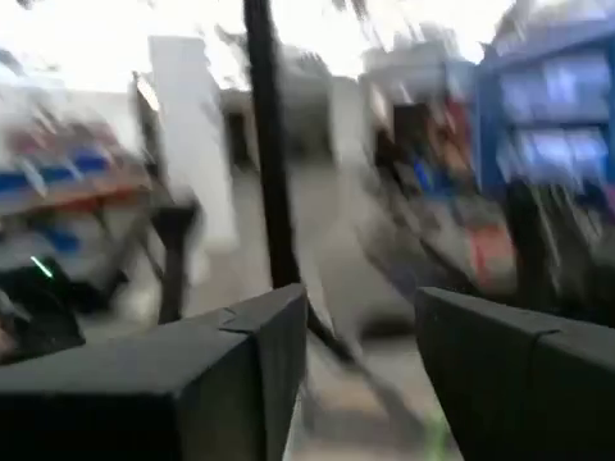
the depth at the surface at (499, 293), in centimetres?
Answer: around 92.8cm
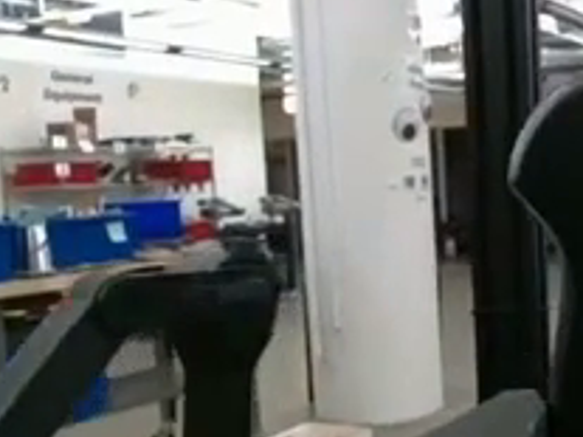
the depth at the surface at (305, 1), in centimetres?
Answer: around 450.2cm
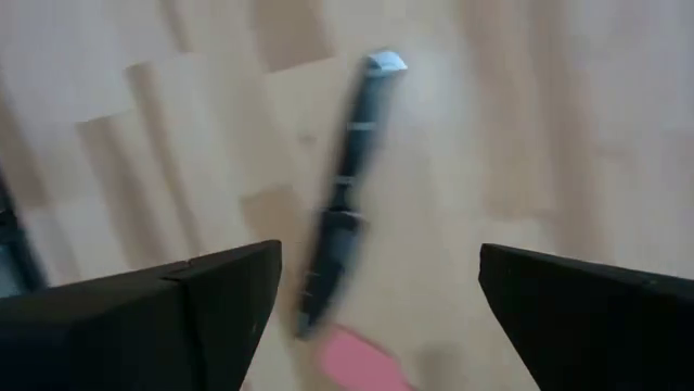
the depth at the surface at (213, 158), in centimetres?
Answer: around 23.6cm
